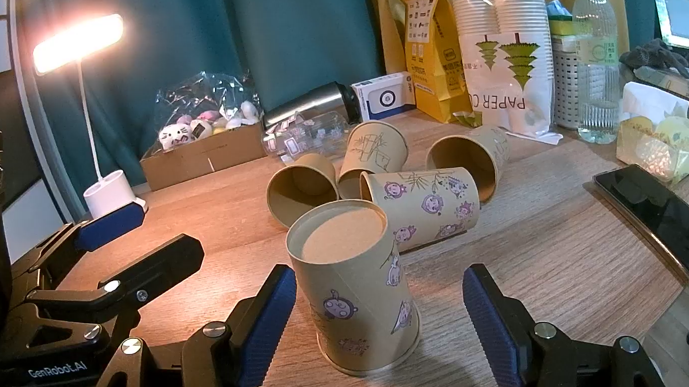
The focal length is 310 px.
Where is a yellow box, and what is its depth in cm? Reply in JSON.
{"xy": [432, 40], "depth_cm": 43.9}
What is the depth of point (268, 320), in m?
0.088
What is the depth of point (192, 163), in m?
0.481
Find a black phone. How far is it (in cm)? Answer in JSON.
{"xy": [624, 182], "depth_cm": 24.1}
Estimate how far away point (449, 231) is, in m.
0.232
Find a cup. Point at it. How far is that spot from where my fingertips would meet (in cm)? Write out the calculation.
Where the fingertips would meet: at (383, 272), depth ≈ 12.9 cm
Cup: at (343, 246), depth ≈ 14.5 cm
Ahead = object depth - fingertip depth = 14.5 - 12.9 = 1.6 cm
Right of the fingertips ≈ -1.9 cm
Down from the fingertips ≈ -0.8 cm
Straight-line distance = √(ahead² + right² + down²) = √(1.6² + (-1.9)² + (-0.8)²) = 2.6 cm
